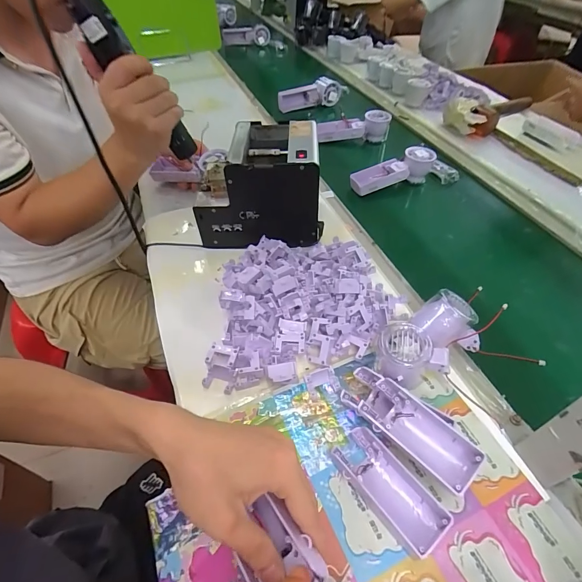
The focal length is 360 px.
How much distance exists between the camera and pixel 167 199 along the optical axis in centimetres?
66.6

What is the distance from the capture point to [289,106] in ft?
3.144

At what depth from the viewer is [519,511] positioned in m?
0.323

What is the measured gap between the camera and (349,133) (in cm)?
79.9

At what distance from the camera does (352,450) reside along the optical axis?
0.361 metres

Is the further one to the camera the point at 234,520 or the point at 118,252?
the point at 118,252

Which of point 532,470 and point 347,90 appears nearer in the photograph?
point 532,470

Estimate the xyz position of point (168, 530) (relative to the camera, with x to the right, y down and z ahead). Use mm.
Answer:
(-113, 220, 328)

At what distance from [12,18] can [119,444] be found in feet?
1.997

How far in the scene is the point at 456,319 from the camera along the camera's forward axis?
16.47 inches

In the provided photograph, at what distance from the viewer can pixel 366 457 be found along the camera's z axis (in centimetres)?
35.4

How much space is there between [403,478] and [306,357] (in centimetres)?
15.9

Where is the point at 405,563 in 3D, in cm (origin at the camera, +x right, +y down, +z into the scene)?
(9.7, 23.1, 30.2)

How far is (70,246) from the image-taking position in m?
0.700

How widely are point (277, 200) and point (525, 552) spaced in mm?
458

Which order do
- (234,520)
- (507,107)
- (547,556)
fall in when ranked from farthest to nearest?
(507,107) → (547,556) → (234,520)

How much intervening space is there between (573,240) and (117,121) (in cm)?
70.9

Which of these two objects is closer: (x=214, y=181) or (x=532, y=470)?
(x=532, y=470)

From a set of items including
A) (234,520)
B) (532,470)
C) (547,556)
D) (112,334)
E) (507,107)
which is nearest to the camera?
(234,520)

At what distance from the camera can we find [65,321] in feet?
2.347

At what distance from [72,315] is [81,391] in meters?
0.506

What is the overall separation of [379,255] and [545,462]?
0.326 m

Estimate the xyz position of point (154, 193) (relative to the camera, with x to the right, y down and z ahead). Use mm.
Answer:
(-258, -184, 676)
